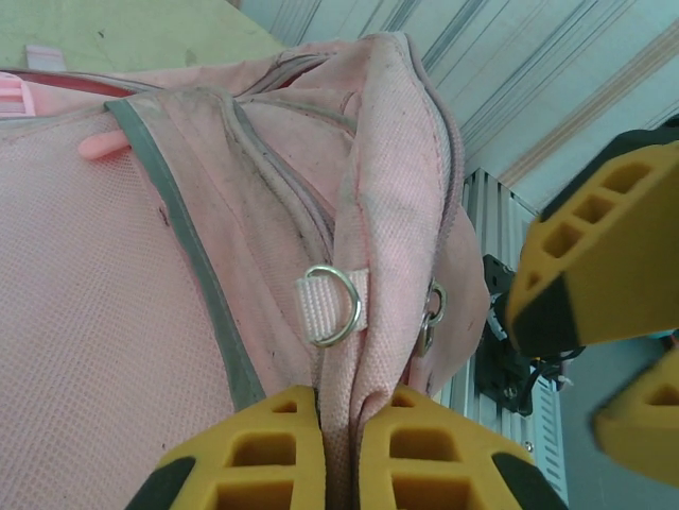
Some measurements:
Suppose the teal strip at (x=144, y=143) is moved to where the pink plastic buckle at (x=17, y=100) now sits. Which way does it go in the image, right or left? left
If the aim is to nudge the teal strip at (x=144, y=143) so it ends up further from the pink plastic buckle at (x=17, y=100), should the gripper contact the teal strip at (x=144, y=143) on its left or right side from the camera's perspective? left
